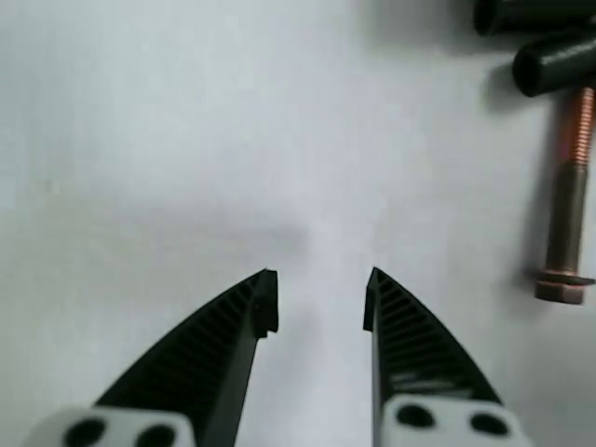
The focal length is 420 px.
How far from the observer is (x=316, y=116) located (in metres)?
0.159

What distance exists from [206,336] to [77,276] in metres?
0.088

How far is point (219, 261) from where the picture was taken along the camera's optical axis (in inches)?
6.34

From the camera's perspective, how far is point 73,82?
6.40 inches

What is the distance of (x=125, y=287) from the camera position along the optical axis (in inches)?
6.38

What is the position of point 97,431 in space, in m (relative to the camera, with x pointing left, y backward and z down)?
(0.034, -0.071, 0.035)

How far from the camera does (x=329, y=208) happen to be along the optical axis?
0.523 feet

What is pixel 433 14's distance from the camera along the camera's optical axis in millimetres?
158

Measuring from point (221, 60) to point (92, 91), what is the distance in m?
0.051

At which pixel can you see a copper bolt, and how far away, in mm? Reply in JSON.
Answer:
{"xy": [565, 206], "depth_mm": 147}

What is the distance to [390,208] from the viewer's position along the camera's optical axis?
0.521 feet

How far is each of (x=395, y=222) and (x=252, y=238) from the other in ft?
0.179

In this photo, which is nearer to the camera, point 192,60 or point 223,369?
point 223,369

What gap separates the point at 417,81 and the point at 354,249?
67mm

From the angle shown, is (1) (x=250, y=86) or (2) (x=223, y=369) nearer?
(2) (x=223, y=369)

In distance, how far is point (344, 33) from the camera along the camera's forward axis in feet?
0.522

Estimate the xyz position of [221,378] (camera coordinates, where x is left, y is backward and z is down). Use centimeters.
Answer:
(1.6, -8.8, 3.3)
